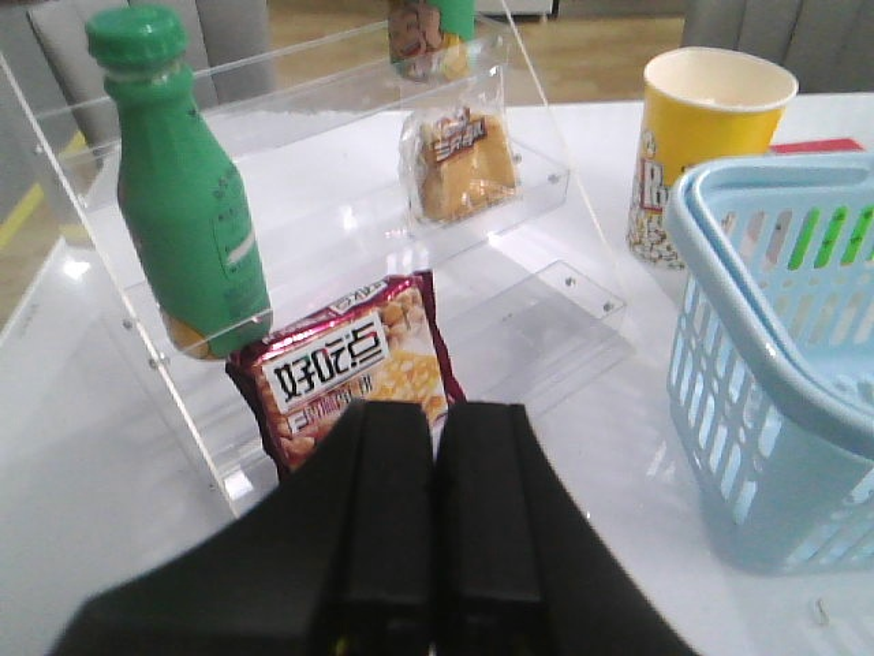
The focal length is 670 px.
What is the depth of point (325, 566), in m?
0.070
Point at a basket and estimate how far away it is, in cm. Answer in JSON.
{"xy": [772, 233], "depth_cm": 45.4}
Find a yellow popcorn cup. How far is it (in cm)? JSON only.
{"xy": [714, 101], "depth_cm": 56.7}
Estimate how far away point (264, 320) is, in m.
0.411
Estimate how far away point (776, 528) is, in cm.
37.7
